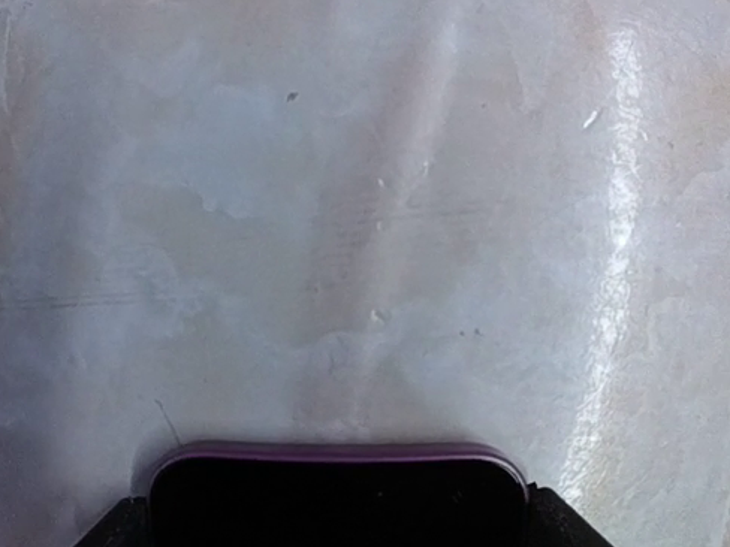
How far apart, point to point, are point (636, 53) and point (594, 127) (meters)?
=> 0.024 m
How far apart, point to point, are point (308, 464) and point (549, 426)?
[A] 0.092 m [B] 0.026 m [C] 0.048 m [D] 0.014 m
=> C
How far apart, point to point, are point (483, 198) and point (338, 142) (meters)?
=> 0.030 m
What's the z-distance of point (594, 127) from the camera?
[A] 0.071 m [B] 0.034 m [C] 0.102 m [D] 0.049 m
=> C
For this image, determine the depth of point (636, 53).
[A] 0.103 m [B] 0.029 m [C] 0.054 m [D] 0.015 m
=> A
